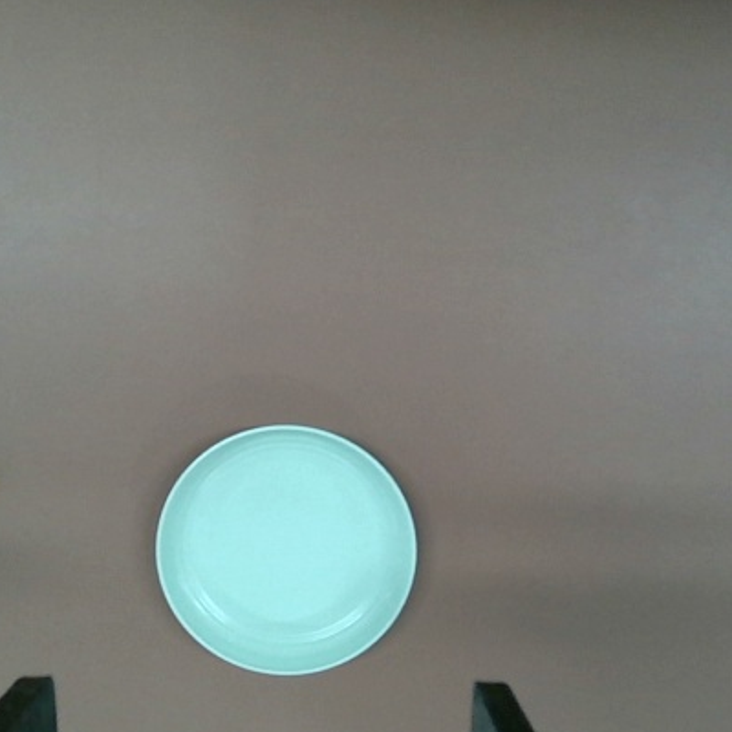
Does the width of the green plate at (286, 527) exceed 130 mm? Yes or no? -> Yes
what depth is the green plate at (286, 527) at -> About 558 mm
